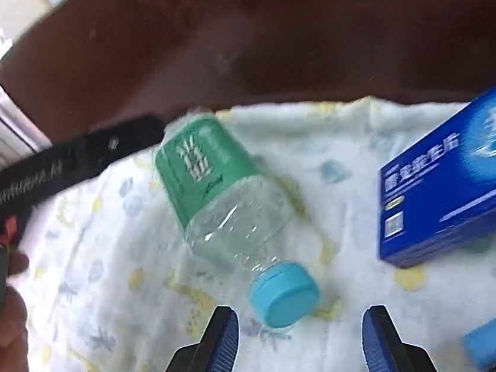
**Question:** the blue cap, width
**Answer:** approximately 1.1 in

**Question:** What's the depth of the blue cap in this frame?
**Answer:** approximately 5.8 in

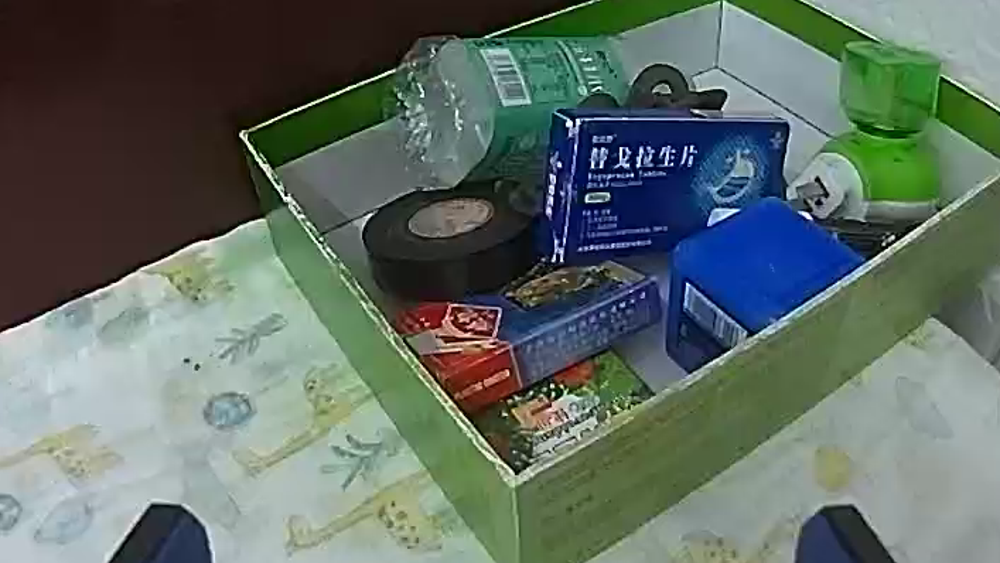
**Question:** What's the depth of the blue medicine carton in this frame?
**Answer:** approximately 12.8 in

